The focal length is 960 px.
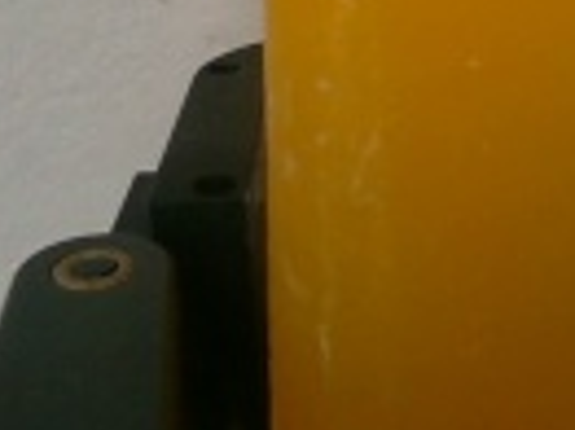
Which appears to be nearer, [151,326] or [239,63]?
[151,326]

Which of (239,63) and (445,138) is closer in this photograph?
(445,138)

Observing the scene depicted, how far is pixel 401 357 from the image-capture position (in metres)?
0.07

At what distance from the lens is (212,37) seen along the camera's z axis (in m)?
0.13

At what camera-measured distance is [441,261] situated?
6.9cm

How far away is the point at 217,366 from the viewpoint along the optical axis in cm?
8.5

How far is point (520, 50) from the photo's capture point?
0.227 ft

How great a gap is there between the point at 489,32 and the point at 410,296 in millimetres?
20

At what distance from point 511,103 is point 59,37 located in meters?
0.08

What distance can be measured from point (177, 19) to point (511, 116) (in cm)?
6.8

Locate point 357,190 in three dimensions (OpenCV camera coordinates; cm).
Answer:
(0.5, -0.2, 7.0)

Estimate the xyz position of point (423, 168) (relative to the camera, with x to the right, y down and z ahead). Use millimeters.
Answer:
(10, -3, 70)

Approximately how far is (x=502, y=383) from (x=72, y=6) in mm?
83

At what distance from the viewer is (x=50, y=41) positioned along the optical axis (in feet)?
0.42

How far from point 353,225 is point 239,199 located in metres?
0.01

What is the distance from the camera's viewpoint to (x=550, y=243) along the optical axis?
69 millimetres

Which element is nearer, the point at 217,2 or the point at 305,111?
the point at 305,111

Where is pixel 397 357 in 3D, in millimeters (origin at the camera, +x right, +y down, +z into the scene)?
(8, 10, 70)

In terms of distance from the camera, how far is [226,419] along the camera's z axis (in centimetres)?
8.6

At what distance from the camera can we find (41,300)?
0.07 meters
